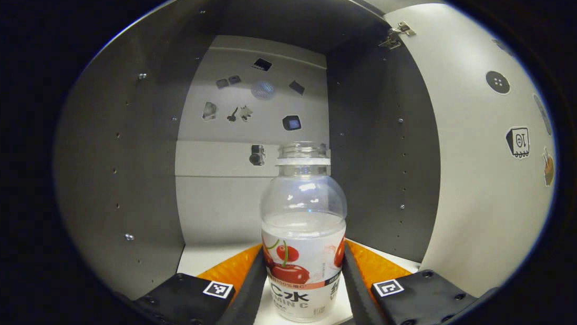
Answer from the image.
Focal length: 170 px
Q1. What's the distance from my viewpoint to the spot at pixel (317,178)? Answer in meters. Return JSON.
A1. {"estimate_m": 0.110}

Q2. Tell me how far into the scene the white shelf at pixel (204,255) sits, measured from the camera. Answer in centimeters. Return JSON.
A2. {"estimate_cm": 24.5}

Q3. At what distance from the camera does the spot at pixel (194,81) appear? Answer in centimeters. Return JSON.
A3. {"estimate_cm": 30.1}

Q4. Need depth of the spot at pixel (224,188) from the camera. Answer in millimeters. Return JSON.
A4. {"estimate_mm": 308}

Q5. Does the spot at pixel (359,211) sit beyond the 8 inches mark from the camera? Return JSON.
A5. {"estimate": true}

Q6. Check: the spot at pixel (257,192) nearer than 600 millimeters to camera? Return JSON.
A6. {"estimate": true}

